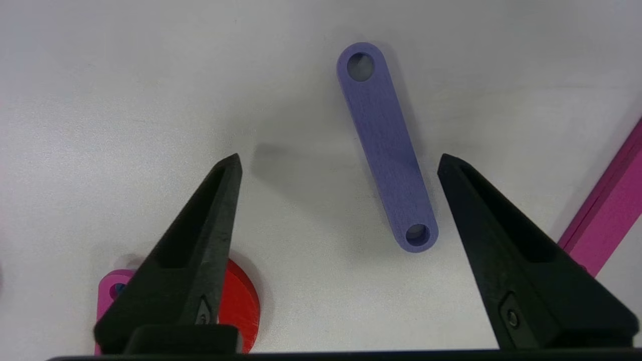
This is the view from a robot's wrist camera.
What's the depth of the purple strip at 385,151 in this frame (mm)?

Approximately 126 millimeters.

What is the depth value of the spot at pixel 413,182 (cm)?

Approximately 12.9 centimeters.

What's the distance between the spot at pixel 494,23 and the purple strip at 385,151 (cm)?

Approximately 6.3 centimeters.

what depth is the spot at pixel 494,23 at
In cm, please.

Approximately 12.1 centimeters.

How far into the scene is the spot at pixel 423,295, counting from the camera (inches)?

Approximately 5.9 inches.

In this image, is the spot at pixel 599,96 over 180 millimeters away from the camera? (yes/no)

No.

